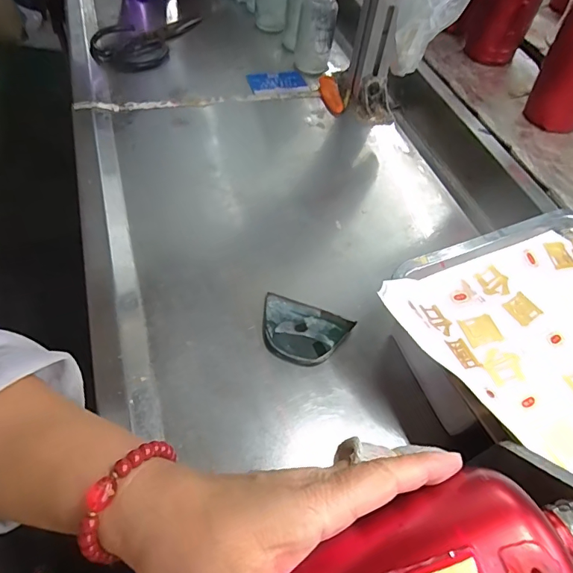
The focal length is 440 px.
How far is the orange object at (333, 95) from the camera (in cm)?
64.4
